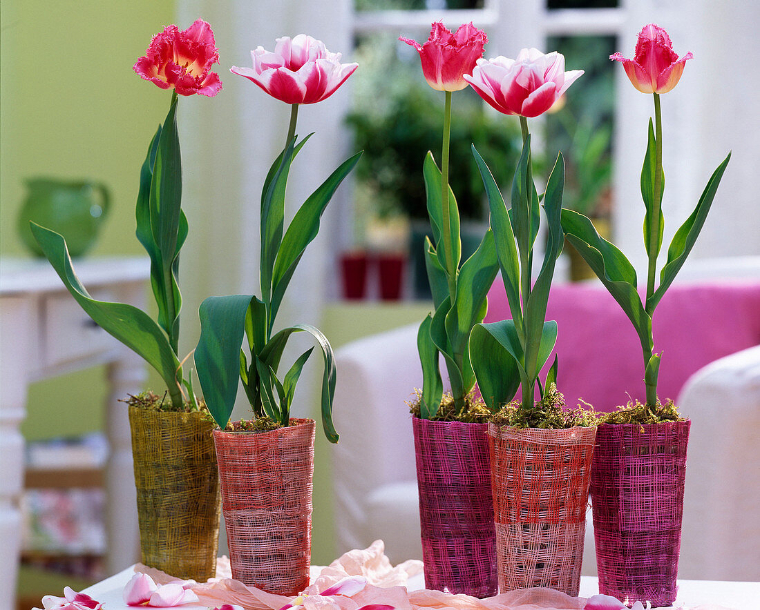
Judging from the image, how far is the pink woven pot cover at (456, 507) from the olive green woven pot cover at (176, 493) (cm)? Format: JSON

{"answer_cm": 22.9}

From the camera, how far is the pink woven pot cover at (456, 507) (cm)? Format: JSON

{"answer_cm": 94.5}

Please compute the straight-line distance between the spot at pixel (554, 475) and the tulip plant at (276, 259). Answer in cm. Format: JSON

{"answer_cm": 29.6}

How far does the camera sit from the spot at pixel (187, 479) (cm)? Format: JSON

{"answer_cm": 98.9}

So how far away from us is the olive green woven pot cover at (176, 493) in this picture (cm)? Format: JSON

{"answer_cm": 98.5}

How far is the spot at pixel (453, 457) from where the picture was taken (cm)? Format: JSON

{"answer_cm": 94.6}

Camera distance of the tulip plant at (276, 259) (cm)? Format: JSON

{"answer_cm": 101.2}

